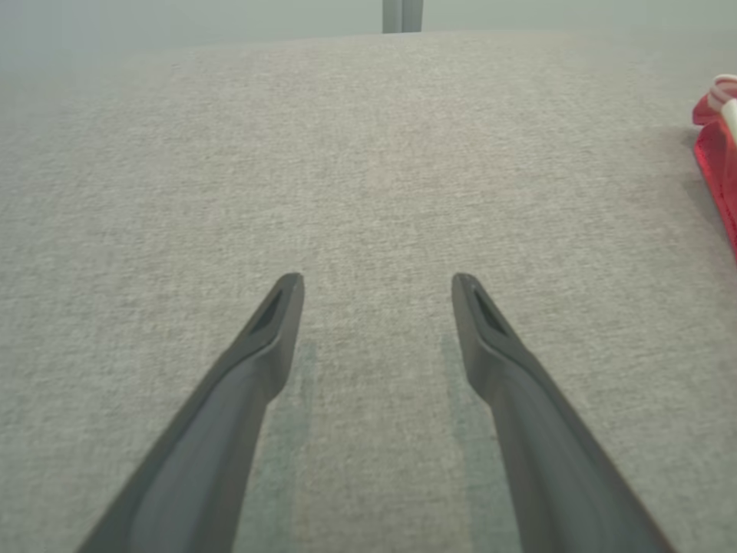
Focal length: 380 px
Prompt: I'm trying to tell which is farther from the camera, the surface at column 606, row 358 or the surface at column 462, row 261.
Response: The surface at column 462, row 261 is the farther one.

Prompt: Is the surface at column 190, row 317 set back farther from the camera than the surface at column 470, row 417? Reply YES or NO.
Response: YES

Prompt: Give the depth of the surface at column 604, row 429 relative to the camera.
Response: 10.7 centimeters from the camera.

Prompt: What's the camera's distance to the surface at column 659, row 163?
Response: The depth is 17.3 centimeters.

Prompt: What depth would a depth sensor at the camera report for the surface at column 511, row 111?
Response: The camera is 20.3 centimeters from the surface at column 511, row 111.

